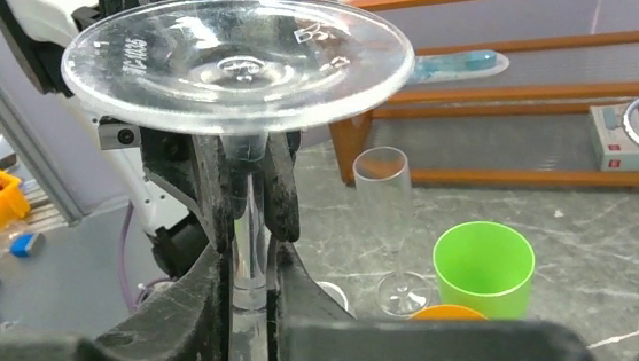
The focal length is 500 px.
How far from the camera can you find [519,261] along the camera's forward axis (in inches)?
17.83

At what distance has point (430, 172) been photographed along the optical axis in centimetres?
76.1

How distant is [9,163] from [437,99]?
983mm

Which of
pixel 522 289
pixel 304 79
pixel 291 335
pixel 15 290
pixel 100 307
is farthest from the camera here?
pixel 15 290

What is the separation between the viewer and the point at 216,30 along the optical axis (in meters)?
0.12

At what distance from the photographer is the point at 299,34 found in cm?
11.6

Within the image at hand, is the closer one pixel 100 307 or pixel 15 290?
pixel 100 307

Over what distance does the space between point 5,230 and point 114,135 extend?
932 millimetres

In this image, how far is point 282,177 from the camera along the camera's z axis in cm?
11.5

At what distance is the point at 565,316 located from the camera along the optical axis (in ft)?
1.85

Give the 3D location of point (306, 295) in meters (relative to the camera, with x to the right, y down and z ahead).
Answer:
(-0.003, 0.021, 0.093)

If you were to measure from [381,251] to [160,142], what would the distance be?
0.55 m

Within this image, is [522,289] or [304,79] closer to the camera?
[304,79]

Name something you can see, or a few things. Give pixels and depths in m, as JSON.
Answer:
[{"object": "green cup", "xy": [483, 268], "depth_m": 0.491}, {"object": "flute", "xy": [384, 217], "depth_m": 0.562}, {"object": "stem", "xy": [248, 250], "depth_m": 0.118}]

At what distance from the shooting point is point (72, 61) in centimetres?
9.6

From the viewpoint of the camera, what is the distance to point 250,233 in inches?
4.61

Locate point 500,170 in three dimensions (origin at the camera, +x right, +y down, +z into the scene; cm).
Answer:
(25.7, -1.5, 73.3)

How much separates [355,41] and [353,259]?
0.59 metres
